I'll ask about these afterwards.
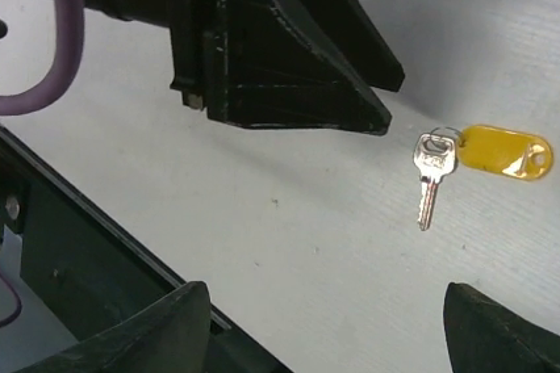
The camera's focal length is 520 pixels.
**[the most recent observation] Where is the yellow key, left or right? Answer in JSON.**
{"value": "right"}

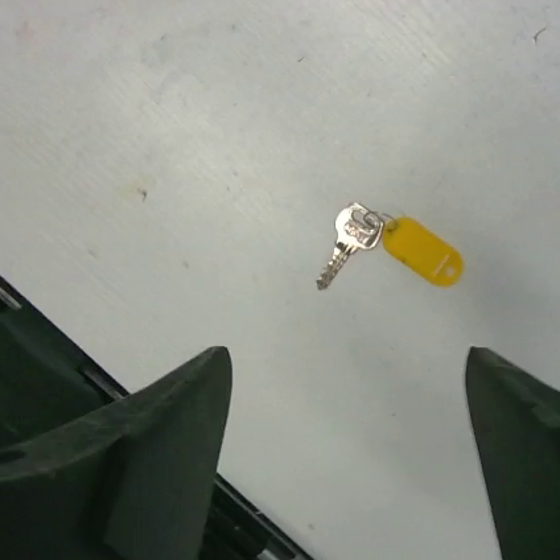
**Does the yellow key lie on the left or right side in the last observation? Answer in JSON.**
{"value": "right"}

